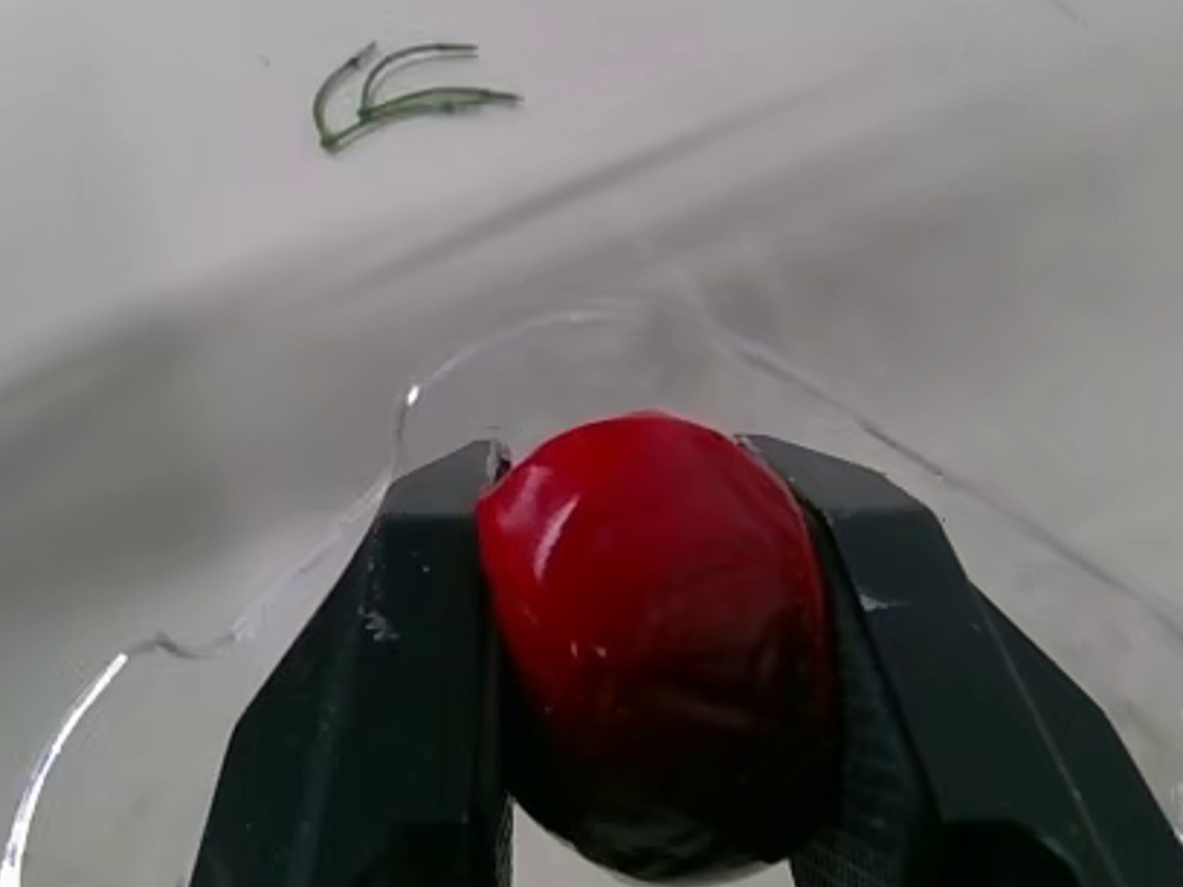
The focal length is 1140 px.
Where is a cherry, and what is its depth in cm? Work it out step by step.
Pixel: (650, 563)
Edges: (634, 417), (692, 883)
Span in pixels = sqrt((692 - 634)^2 + (883 - 417)^2) = 470 px
True span ≈ 2.9 cm
Depth = focal length * true span / span in pixels = 1140 * 2.9 / 470 = 7.0 cm
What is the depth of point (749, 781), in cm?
6.7
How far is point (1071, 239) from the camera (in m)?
0.270
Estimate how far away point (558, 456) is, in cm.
7.4
